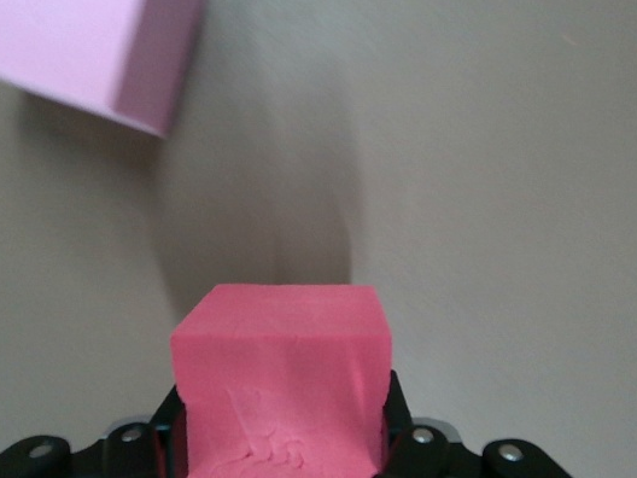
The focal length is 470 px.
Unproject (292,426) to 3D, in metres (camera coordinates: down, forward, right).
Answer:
(0.053, 0.132, -0.007)

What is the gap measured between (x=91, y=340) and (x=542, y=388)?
0.680 feet

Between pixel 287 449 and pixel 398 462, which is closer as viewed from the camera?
pixel 398 462

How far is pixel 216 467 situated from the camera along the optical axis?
0.438 ft

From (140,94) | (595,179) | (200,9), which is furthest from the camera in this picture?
(595,179)

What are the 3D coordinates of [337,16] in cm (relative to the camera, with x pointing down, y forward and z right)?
(-9.2, 19.1, 0.8)

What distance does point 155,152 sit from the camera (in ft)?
0.64

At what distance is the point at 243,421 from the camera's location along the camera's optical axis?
132 mm

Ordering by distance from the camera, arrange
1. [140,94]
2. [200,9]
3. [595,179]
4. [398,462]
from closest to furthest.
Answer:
[398,462] → [140,94] → [200,9] → [595,179]

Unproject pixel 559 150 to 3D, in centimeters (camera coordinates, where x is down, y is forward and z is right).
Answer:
(-3.9, 20.4, 10.6)

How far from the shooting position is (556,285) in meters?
0.21

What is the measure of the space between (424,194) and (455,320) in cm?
5.9

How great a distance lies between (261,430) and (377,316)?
0.05 meters

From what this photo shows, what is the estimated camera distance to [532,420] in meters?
0.22

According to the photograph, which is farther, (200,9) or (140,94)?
(200,9)

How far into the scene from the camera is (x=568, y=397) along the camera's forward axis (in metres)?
0.22

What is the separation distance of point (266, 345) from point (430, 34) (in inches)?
5.75

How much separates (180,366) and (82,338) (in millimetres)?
100

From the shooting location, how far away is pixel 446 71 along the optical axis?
0.20 m

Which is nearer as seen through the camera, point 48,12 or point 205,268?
point 48,12

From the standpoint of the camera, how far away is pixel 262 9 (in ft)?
0.62

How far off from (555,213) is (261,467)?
16.2 cm

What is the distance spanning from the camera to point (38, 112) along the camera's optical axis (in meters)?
0.19
